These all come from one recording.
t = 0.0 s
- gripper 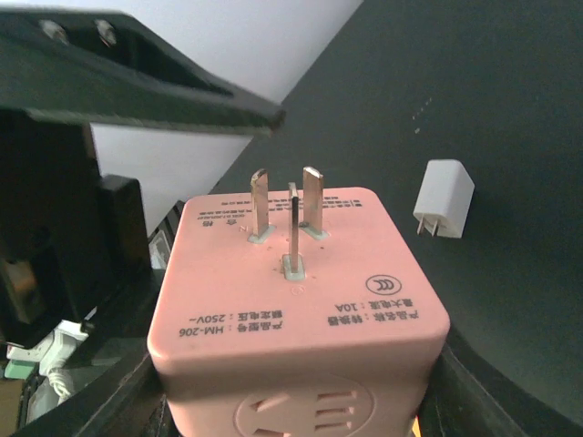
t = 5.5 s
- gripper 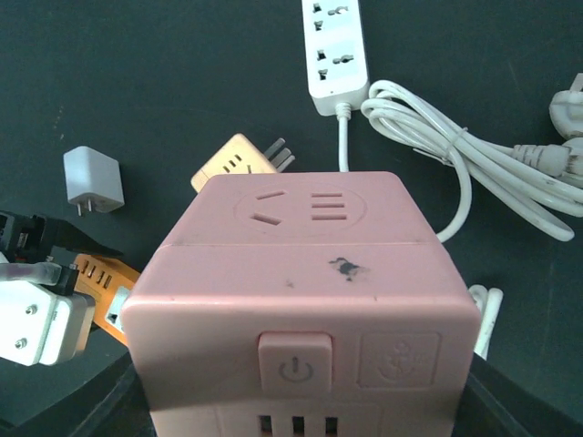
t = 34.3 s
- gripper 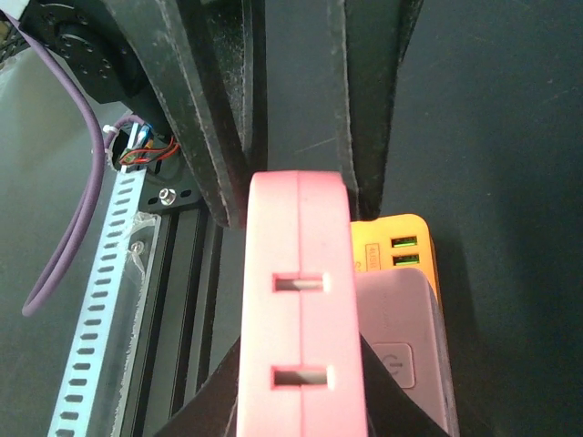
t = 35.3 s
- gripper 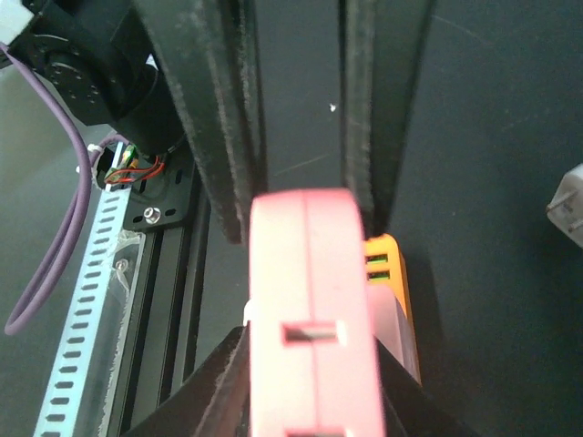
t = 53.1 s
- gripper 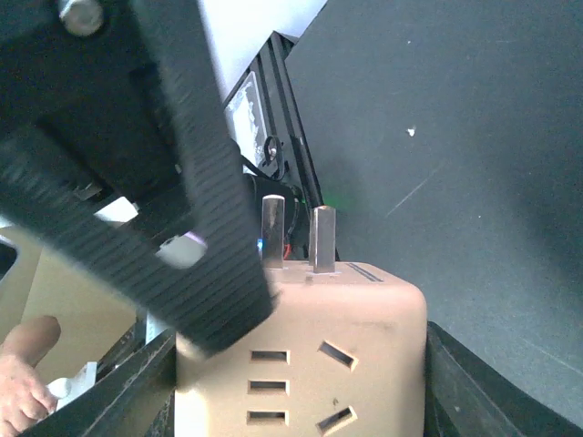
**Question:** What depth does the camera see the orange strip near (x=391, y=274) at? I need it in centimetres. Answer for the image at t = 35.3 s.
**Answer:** 18.6 centimetres.

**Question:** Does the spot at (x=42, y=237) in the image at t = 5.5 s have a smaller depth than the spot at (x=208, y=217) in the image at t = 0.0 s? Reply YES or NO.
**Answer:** NO.

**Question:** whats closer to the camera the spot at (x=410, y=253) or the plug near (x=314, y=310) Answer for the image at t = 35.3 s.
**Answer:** The plug near (x=314, y=310).

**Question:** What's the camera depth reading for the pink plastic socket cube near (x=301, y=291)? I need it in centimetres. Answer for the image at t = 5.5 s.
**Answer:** 6.6 centimetres.

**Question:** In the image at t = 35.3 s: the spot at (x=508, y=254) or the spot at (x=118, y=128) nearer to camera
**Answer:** The spot at (x=508, y=254).

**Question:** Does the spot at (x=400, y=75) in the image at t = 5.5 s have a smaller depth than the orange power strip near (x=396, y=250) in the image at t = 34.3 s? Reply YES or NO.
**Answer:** NO.

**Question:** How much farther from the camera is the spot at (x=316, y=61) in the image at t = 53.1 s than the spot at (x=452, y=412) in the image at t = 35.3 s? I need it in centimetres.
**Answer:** 25.6 centimetres.

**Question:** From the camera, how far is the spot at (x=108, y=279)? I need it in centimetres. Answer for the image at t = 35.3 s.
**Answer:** 30.3 centimetres.

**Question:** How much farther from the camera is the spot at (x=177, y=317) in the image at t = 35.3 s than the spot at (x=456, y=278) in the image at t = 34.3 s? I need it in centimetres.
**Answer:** 7.5 centimetres.

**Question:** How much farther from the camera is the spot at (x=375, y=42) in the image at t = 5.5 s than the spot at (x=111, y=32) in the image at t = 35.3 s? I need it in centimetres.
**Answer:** 8.9 centimetres.

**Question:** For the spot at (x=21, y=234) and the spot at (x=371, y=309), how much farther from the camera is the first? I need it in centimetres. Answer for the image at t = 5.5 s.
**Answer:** 18.1 centimetres.

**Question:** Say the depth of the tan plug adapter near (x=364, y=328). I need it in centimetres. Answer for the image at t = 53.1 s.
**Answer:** 7.9 centimetres.

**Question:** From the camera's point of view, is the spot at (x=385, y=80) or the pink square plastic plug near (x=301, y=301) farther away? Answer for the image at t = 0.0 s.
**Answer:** The spot at (x=385, y=80).

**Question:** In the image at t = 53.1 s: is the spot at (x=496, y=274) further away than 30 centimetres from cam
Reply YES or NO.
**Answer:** NO.

